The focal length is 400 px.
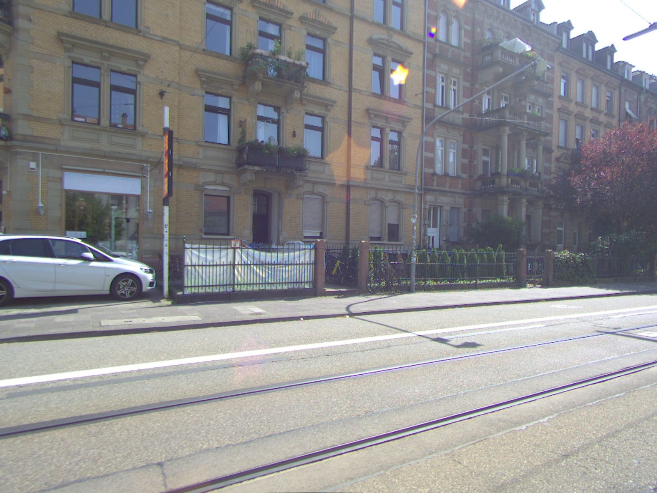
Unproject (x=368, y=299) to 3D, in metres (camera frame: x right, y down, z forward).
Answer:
(1.11, 1.41, 11.29)

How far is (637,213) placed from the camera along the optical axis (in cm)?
2359

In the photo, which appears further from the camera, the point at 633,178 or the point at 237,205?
the point at 633,178

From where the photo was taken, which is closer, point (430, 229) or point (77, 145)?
point (77, 145)

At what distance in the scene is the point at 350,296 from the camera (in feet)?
38.8

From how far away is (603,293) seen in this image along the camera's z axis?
1592cm

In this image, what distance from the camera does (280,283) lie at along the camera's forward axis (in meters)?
11.7

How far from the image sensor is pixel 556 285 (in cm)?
1745

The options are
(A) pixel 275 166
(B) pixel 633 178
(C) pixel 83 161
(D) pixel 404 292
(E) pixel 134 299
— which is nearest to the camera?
(E) pixel 134 299

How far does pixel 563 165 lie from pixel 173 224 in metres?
28.2

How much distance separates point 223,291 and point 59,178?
7801 mm

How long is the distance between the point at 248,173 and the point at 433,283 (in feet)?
27.2

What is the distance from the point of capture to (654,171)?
22268mm

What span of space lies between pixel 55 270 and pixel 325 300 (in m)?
6.52

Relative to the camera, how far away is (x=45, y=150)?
13.3 meters

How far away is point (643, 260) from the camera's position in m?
24.1

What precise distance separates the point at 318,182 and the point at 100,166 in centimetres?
917

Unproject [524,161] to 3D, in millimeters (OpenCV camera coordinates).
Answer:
(13445, -5616, 28282)

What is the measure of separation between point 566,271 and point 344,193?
11102mm

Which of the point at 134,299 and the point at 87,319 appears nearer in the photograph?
the point at 87,319

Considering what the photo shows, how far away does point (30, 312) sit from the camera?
776 cm

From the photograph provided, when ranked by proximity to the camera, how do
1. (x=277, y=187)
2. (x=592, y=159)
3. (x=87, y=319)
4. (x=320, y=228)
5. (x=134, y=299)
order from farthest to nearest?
(x=592, y=159)
(x=320, y=228)
(x=277, y=187)
(x=134, y=299)
(x=87, y=319)

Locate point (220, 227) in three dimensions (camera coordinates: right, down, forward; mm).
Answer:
(-4532, -766, 16869)
